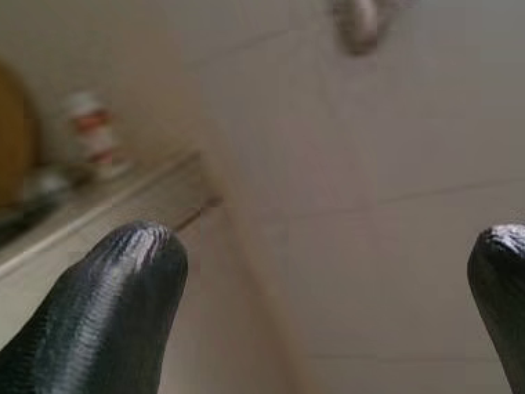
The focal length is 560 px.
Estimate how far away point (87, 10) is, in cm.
82.6
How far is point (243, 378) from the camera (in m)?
0.82
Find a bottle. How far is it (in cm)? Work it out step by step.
Position in the image: (90, 119)
Edges: (79, 141), (112, 128)
Apparent size = √((112 - 79)² + (141 - 128)²) = 35 px
True size ≈ 5.1 cm
Distance = focal length × true size / apparent size = 560 × 5.1 / 35 = 81.6 cm
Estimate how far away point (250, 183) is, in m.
0.82
